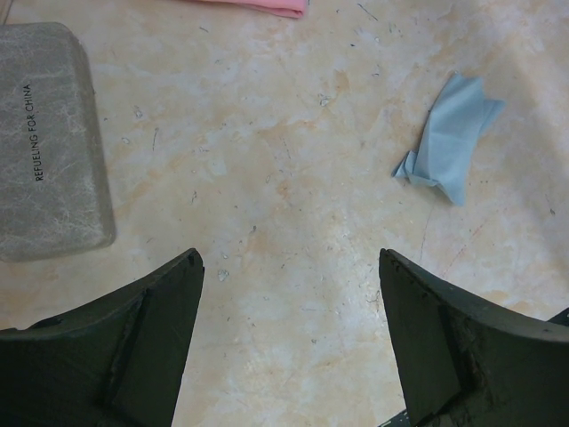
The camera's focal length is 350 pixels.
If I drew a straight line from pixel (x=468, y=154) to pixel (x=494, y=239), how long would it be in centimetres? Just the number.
8.2
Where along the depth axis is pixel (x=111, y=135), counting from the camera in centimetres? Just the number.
26.9
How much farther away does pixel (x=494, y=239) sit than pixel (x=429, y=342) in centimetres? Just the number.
22.2
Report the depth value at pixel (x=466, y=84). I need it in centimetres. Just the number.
32.7
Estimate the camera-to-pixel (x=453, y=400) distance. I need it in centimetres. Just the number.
8.1
